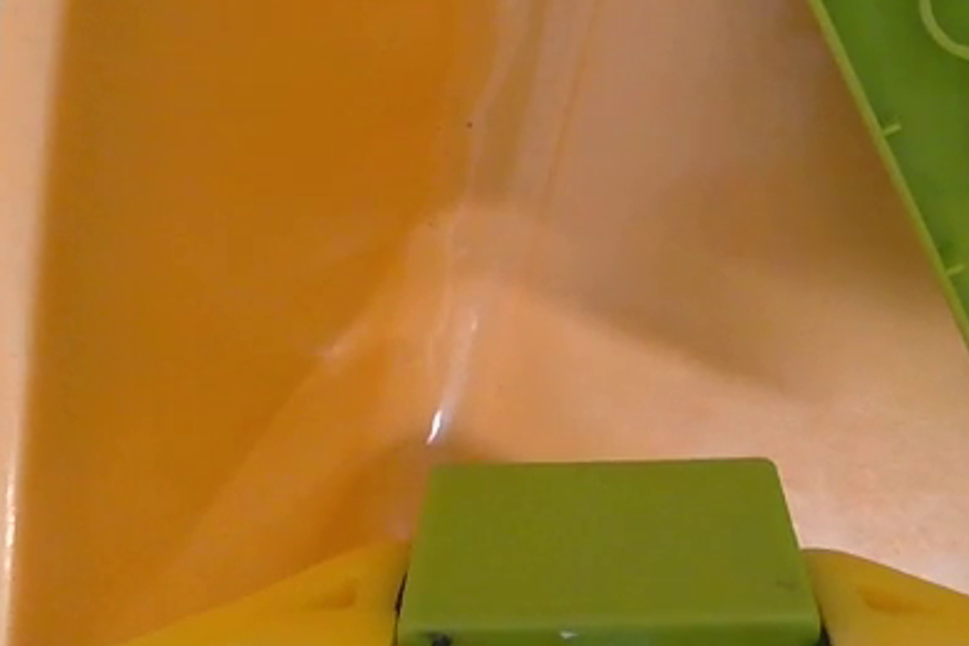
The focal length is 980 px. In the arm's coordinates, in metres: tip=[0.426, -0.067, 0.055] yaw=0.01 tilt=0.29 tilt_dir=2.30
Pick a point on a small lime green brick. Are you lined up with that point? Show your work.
Small lime green brick: at (600, 560)
Spot straight below the gripper: (611, 600)
Offset right in the image: about 0.002 m
Offset up in the image: about 0.013 m
Image right, in the arm's axes = (cos(yaw), sin(yaw)) = (cos(0.01), sin(0.01)) = (1.000, 0.010)
Image up, in the arm's axes = (-sin(yaw), cos(yaw)) = (-0.010, 1.000)
Move = offset right * image right + offset up * image up = 0.002 * (1.000, 0.010) + 0.013 * (-0.010, 1.000) = (0.002, 0.013) m
Target = tip + move = (0.426, -0.067) + (0.002, 0.013) = (0.428, -0.054) m
Length of the move = sqrt(0.002^2 + 0.013^2) = 0.013 m
Lined up (within 0.02 m)? 0.013 < 0.02, so yes
